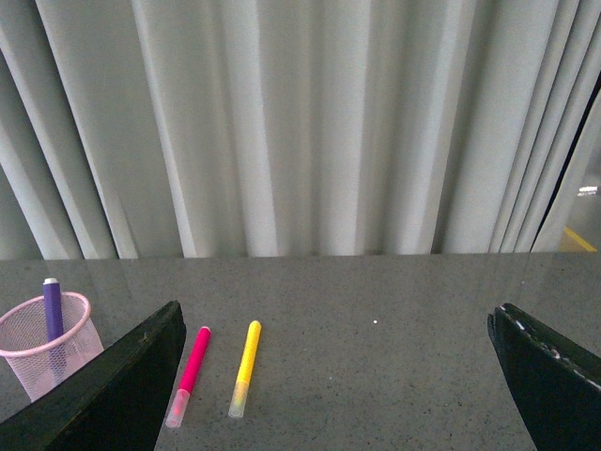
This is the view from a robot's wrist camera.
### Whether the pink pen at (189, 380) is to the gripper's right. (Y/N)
N.

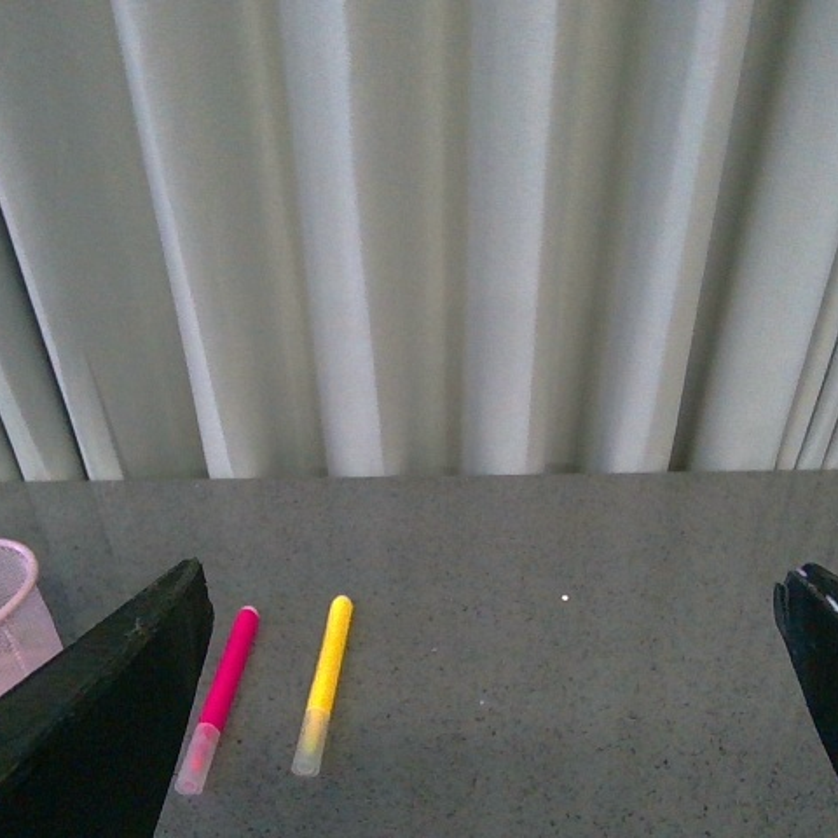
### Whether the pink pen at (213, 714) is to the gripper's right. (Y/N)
N.

